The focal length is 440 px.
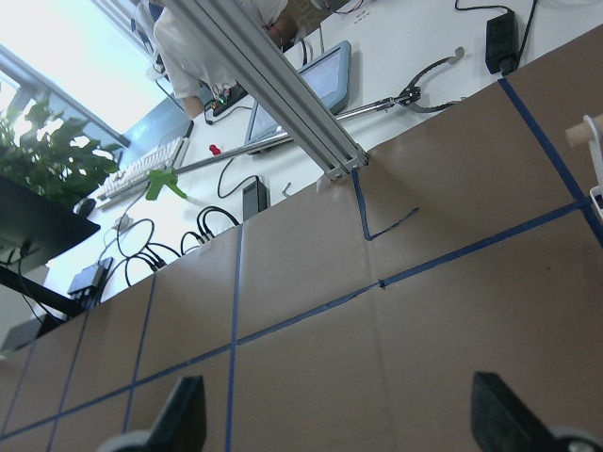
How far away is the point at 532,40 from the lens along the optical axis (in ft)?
2.302

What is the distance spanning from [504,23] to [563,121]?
303mm

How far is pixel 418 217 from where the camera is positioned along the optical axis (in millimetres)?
563

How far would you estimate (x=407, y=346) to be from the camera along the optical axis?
48.1 centimetres

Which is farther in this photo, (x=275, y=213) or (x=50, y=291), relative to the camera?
(x=50, y=291)

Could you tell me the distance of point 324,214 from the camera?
0.675 meters

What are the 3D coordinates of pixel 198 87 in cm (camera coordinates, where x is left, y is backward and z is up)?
(38.4, -159.9, 50.8)

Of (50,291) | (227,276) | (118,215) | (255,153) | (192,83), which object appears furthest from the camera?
(192,83)

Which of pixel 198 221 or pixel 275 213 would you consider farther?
pixel 198 221

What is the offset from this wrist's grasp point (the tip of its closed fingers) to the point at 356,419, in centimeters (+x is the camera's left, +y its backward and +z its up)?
(-4.6, -31.3, -15.2)

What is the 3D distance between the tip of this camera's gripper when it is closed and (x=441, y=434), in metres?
0.313

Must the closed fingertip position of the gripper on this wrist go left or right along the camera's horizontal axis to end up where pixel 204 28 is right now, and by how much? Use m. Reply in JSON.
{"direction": "left", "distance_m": 0.124}

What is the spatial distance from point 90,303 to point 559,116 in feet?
3.677

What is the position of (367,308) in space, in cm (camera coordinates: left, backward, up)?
(-7.9, -53.8, -10.1)

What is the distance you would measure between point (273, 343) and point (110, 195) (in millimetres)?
1067

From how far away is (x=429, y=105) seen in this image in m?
0.769

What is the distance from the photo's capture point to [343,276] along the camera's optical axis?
58.9 centimetres

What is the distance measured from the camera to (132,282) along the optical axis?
103.9cm

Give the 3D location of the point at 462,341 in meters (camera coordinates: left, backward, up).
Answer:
(-0.162, -0.447, -0.118)

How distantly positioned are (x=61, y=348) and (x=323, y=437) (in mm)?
769

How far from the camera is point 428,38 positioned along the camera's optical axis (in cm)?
87.4

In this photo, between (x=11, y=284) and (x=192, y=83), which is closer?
(x=11, y=284)

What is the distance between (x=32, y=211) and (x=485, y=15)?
3.378 ft

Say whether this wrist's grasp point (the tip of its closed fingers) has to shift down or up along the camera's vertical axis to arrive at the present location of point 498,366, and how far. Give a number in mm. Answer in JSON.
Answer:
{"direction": "down", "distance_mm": 76}

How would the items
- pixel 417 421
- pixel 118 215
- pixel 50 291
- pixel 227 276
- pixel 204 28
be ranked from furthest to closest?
pixel 118 215
pixel 50 291
pixel 227 276
pixel 204 28
pixel 417 421

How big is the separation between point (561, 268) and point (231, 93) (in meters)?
1.083

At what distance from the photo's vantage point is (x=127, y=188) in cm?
139.4
